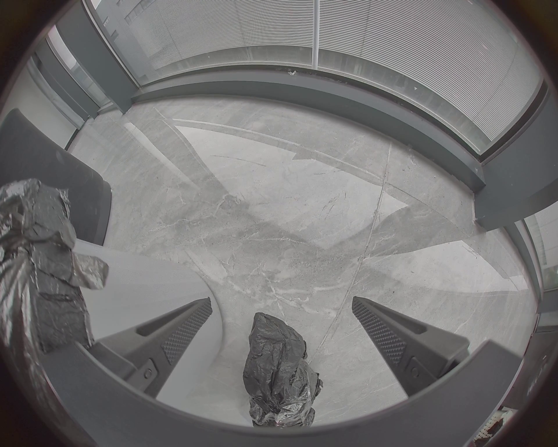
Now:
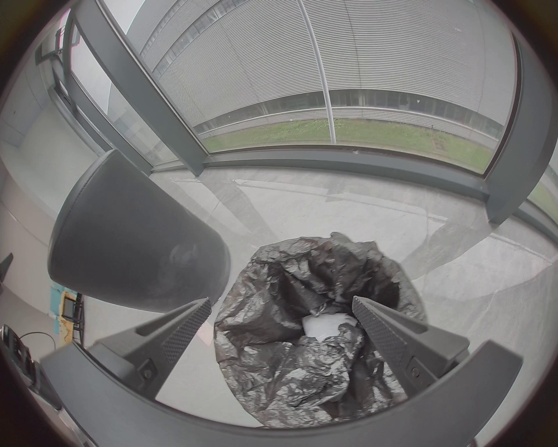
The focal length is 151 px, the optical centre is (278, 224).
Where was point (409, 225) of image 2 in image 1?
[345, 187]
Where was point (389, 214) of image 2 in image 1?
[314, 164]
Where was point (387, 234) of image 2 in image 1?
[298, 195]
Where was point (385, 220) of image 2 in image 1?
[303, 172]
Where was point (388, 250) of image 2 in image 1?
[291, 224]
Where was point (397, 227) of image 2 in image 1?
[322, 186]
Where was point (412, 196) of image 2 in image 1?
[365, 145]
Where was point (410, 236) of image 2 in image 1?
[341, 207]
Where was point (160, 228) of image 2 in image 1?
out of view
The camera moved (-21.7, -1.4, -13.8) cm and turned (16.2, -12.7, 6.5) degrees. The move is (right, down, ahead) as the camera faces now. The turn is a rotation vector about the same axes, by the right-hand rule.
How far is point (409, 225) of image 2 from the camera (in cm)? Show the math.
In image 1: (345, 187)
Lens distortion: too large to triangulate
Depth by eye: about 34.1 cm
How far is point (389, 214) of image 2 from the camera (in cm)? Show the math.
In image 1: (314, 164)
Lens distortion: too large to triangulate
Depth by eye: about 37.7 cm
